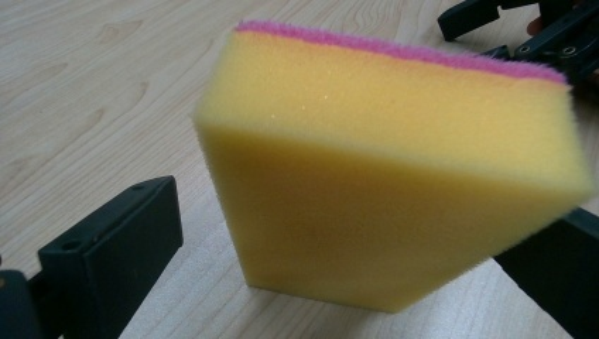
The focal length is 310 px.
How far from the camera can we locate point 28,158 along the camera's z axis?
170 millimetres

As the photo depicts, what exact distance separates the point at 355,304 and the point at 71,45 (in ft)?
0.86

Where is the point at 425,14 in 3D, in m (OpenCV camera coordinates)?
(0.117, -0.144, 0.283)

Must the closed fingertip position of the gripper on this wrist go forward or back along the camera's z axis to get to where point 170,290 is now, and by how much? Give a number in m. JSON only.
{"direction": "forward", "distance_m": 0.024}

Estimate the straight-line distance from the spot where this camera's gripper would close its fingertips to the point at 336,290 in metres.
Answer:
0.04

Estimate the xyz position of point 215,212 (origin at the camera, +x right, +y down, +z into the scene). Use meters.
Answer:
(-0.044, 0.022, 0.159)

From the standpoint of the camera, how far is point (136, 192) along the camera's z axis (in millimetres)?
78

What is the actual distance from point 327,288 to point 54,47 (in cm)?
25.7

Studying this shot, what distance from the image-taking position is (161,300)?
13.4 centimetres

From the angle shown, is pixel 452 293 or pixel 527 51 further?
pixel 527 51

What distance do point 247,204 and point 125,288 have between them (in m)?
0.03

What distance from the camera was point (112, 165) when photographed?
171 mm

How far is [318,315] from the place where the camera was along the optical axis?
13.5cm

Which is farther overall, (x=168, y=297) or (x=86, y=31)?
(x=86, y=31)

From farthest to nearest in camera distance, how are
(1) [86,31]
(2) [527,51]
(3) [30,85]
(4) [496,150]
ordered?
(1) [86,31]
(3) [30,85]
(2) [527,51]
(4) [496,150]

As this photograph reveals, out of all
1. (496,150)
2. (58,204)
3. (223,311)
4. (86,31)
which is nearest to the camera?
(496,150)

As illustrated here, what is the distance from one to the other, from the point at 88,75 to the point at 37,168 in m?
0.08

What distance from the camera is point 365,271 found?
9.7cm

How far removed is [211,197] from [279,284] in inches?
2.48

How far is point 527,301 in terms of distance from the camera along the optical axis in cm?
14.4

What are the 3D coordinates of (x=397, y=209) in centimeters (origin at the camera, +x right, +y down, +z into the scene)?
(2.0, 0.8, 6.2)

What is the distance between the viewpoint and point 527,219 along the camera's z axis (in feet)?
0.17

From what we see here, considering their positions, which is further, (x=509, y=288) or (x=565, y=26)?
(x=565, y=26)

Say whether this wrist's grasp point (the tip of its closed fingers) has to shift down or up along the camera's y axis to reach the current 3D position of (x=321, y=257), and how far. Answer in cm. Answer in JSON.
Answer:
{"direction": "down", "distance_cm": 1.9}

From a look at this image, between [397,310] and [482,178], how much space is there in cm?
9.9

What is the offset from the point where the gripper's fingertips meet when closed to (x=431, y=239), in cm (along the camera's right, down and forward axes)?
(2.1, 0.9, -4.3)

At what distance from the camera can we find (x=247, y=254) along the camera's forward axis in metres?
0.10
